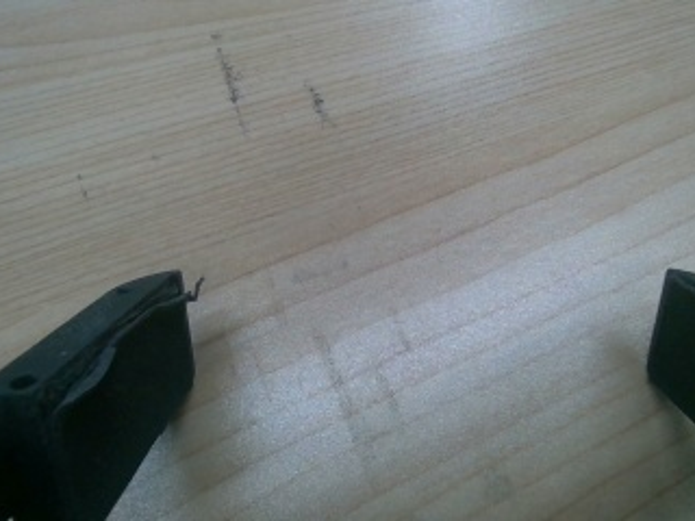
The distance from the camera to the spot at pixel x=233, y=27 is 15 centimeters.
In camera coordinates, the spot at pixel x=392, y=404 has a depth of 10 centimeters.
The spot at pixel x=281, y=315 appears at a camera distance of 11 centimeters.
